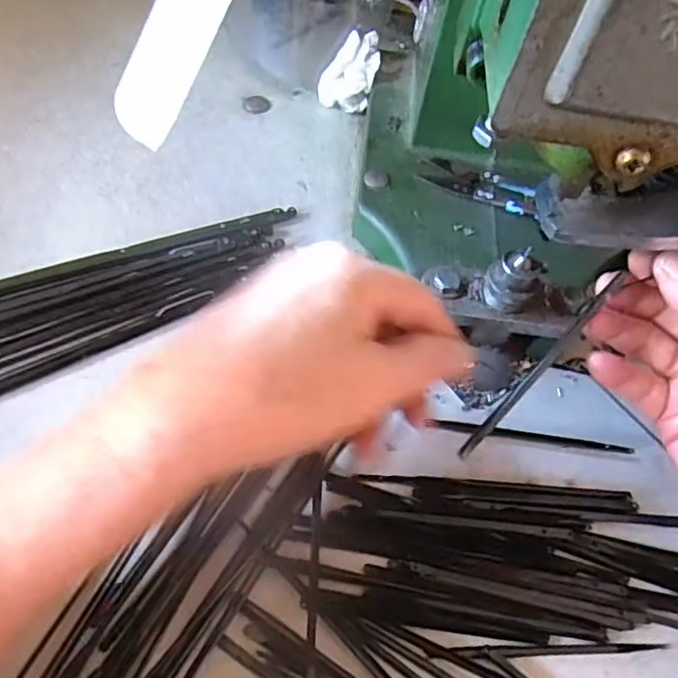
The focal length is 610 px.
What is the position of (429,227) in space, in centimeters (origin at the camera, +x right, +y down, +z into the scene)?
(4.9, -6.1, 32.9)

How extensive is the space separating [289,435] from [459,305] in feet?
0.457

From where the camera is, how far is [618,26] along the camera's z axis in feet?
0.487

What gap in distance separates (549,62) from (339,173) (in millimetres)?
221

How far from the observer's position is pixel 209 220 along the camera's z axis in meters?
0.344

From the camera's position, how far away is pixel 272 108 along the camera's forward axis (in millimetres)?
405

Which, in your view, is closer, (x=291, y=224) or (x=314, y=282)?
(x=314, y=282)

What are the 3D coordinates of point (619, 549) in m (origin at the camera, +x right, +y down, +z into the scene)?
(0.122, 0.092, 0.265)

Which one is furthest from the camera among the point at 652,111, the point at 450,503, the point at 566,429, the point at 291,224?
the point at 291,224

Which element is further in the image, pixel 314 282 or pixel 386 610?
pixel 386 610

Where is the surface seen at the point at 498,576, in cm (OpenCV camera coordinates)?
(6.7, 10.0, 25.7)

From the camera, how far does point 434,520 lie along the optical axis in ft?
0.877

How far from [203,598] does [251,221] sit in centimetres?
19.6

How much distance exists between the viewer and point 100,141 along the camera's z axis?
365mm

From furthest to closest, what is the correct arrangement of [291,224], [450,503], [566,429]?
[291,224] > [566,429] > [450,503]

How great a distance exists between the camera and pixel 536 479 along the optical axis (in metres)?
0.283

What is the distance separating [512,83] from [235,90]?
0.284m

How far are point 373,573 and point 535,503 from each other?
0.267 ft

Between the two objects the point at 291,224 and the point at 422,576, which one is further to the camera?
the point at 291,224

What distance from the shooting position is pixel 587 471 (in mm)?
288

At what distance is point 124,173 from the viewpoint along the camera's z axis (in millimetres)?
356

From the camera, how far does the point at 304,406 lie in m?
0.180

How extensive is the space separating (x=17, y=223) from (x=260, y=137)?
15.3 centimetres
